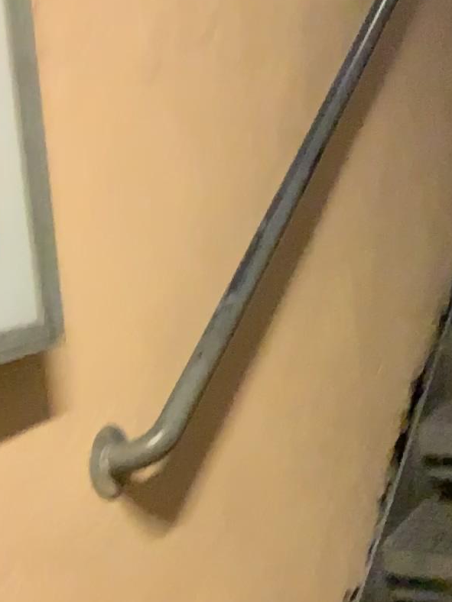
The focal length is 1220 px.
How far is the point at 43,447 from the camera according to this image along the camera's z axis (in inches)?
59.6

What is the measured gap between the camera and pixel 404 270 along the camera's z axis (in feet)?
8.71

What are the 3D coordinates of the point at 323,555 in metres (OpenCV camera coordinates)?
(0.19, 0.48, 2.28)

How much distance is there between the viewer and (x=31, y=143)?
1.39 meters

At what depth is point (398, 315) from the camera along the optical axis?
2622mm

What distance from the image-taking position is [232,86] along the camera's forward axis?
1.99 metres

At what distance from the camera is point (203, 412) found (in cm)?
185

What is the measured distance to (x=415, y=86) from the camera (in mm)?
2742

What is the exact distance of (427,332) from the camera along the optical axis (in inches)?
109

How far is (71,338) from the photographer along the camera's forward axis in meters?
1.56

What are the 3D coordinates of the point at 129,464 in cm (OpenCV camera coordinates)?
(-13, 22, 166)
